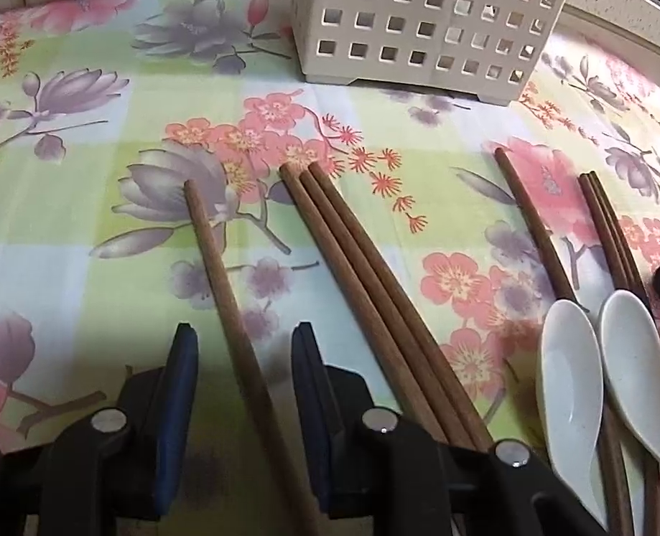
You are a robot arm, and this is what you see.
(1) Find the depth of the counter seen at (x=32, y=203). In cm, please.
Solution: approx. 14.6 centimeters
(2) Find the depth of the surface at (x=125, y=362). In cm, please.
Solution: approx. 12.2 centimeters
(3) Find the depth of the single chopstick seen at (x=223, y=290). In cm, please.
Solution: approx. 14.2 centimeters
(4) Find the depth of the surface at (x=559, y=344). In cm, please.
Solution: approx. 13.3 centimeters
(5) Find the depth of the surface at (x=390, y=509). In cm, please.
Solution: approx. 6.0 centimeters
(6) Find the depth of the surface at (x=184, y=520). In cm, please.
Solution: approx. 10.1 centimeters
(7) Let me check the distance from the surface at (x=125, y=362) to the counter seen at (x=32, y=203). In cm, please.
Solution: approx. 8.2 centimeters
(8) distance camera the surface at (x=545, y=398)
In cm, please.
Solution: approx. 12.5 centimeters
